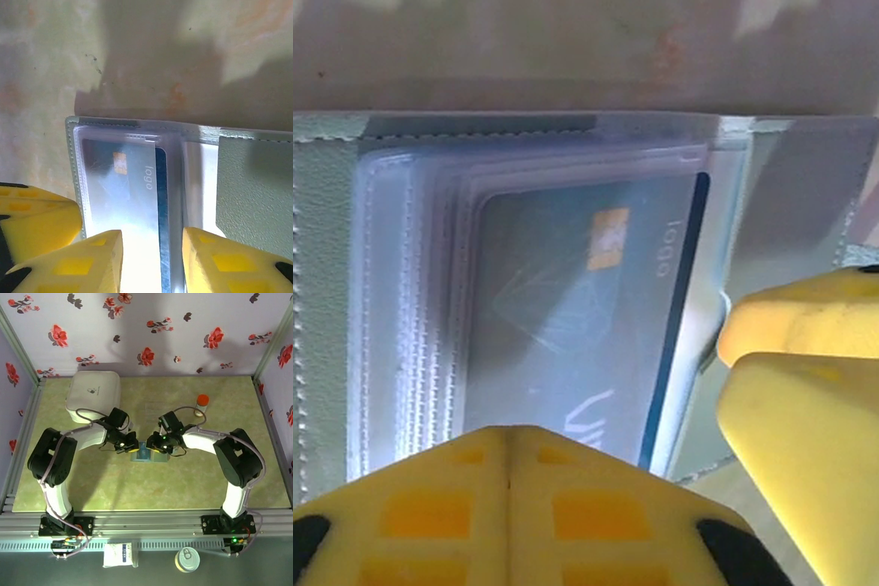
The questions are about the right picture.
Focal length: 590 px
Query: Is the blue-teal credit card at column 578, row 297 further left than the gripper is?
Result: nope
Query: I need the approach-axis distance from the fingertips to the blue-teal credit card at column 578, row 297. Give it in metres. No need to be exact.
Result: 0.02
